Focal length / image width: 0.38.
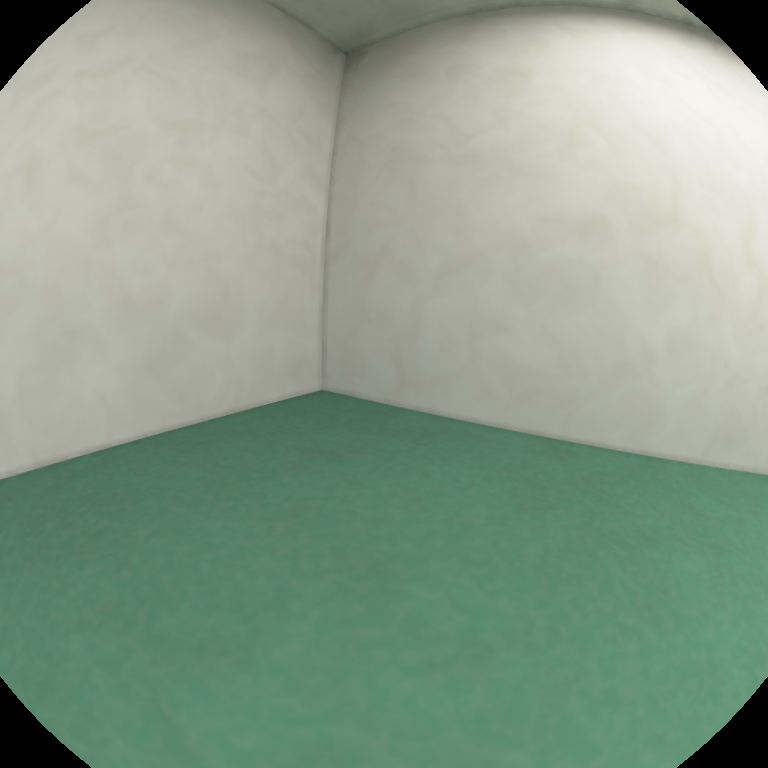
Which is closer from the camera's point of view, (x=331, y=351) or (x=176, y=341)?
(x=176, y=341)

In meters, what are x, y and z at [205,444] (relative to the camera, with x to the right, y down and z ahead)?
(-0.981, 0.332, 1.368)

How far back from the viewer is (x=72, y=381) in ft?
2.967

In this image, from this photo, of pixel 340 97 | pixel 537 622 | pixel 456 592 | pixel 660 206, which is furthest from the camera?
pixel 340 97

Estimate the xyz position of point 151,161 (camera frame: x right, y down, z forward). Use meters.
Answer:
(-1.385, -1.326, 0.961)

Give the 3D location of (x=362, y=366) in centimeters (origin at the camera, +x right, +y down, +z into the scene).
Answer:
(-17.4, -14.2, 235.0)

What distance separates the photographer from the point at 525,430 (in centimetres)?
171.8

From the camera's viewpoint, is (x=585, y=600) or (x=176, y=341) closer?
(x=585, y=600)

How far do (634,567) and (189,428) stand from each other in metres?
2.286

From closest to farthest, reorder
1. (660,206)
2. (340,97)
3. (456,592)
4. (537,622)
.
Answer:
1. (537,622)
2. (456,592)
3. (660,206)
4. (340,97)

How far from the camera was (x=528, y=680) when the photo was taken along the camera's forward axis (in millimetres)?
321

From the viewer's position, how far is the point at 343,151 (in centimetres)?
207.0

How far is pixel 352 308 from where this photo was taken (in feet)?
7.571

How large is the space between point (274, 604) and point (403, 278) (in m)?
2.015

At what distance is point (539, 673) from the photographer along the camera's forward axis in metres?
0.331

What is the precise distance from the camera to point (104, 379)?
3.540 ft

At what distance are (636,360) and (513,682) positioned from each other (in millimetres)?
1704

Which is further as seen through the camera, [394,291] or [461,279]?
[394,291]

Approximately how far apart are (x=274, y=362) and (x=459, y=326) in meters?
1.397

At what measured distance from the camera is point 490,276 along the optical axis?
167.5 centimetres

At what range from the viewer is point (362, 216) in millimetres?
2099

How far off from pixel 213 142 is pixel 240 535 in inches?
89.85

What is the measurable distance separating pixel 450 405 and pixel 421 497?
1017 mm
